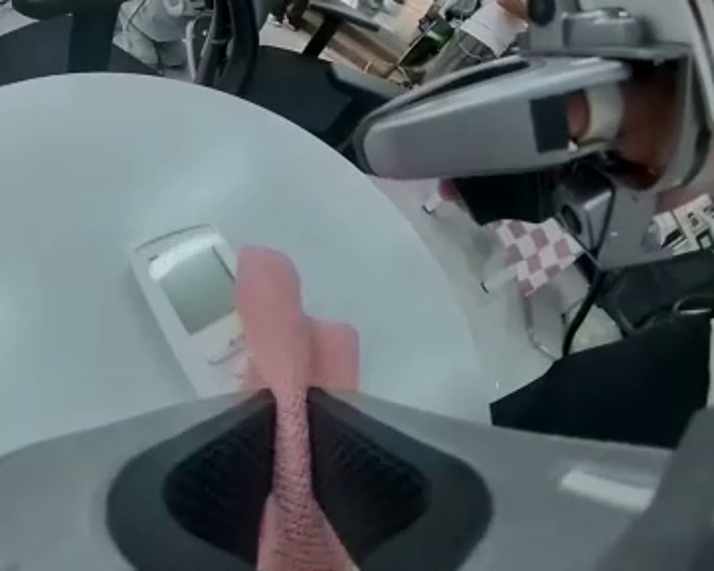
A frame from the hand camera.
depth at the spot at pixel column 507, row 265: 1.759 metres
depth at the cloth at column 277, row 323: 0.112 metres
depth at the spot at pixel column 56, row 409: 0.087 metres
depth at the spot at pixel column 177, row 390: 0.124 metres
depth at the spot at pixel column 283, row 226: 0.198 metres
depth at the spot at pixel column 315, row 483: 0.107 metres
